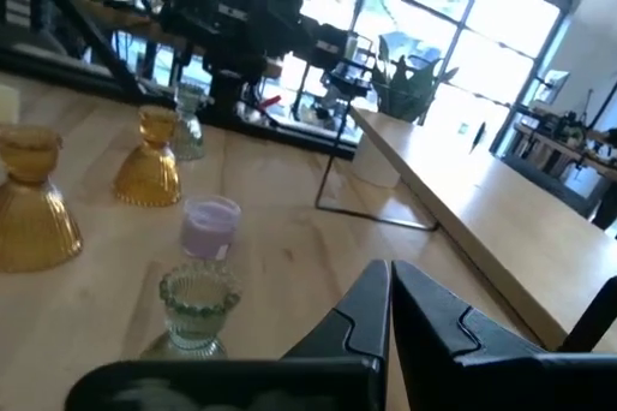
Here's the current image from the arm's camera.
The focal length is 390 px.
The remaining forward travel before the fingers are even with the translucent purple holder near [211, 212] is 24.2cm.
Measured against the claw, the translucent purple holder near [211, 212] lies left.
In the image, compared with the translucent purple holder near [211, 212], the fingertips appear lower.
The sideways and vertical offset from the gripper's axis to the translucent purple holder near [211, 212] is 14.7cm left and 6.7cm down.
